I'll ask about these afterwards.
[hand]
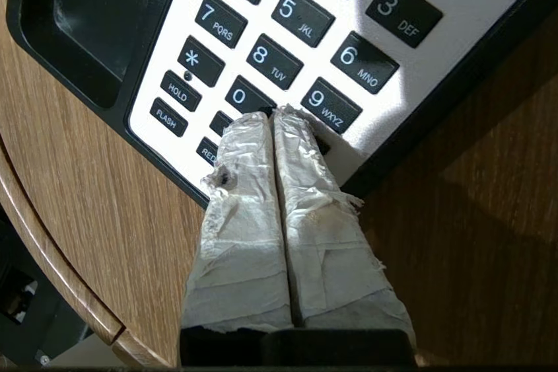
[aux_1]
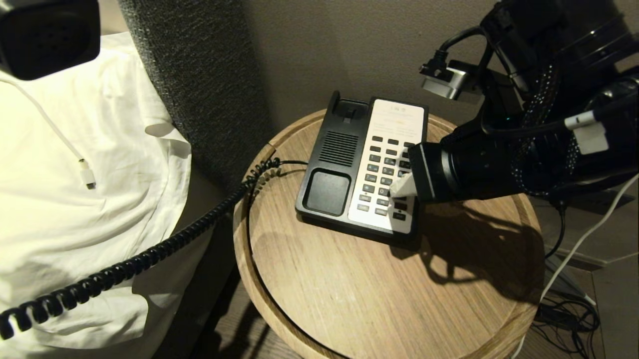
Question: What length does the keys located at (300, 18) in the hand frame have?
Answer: about 15 mm

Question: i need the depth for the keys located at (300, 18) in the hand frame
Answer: about 111 mm

